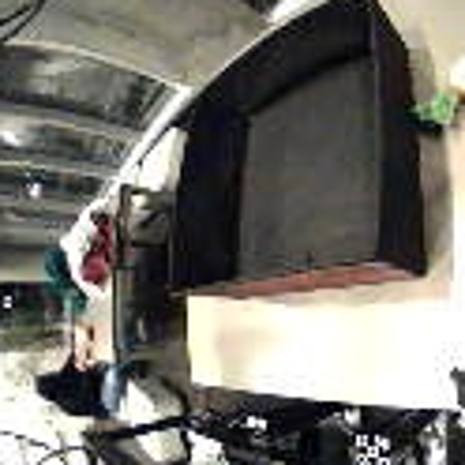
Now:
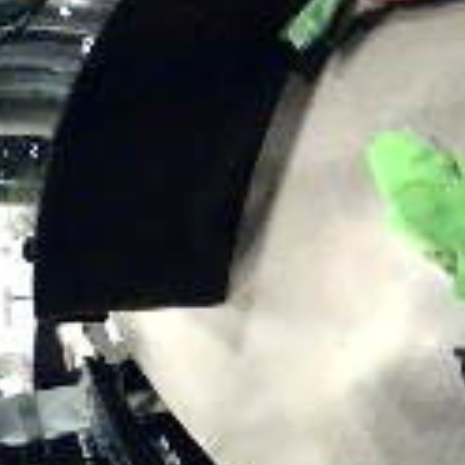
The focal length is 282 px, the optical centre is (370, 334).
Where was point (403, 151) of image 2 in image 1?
out of view
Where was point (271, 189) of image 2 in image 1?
[444, 200]
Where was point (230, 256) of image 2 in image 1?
[425, 244]
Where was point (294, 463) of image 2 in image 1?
out of view
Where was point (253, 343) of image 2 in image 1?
[464, 284]
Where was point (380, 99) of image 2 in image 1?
out of view
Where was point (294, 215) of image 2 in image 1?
out of view
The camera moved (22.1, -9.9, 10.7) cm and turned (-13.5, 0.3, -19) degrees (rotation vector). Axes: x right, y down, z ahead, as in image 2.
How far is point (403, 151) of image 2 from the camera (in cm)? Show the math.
Match in image 1: out of view, so can't triangulate
Depth by eye ≈ 8.9 cm
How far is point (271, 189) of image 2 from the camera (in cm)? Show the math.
Match in image 1: (444, 200)
Lens distortion: too large to triangulate
Depth by eye ≈ 17.7 cm
